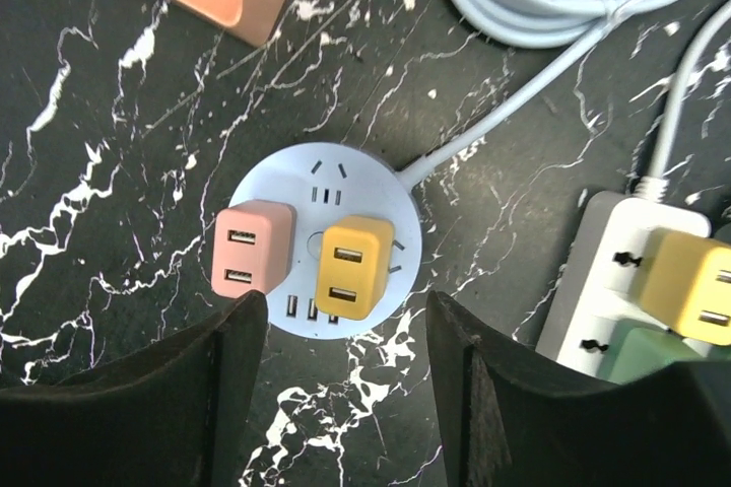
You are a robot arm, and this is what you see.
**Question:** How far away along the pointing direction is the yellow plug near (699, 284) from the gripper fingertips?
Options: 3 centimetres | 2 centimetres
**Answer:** 2 centimetres

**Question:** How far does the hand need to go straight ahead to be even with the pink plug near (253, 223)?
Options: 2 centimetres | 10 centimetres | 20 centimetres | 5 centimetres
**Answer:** 5 centimetres

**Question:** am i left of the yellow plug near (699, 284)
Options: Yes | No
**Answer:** Yes

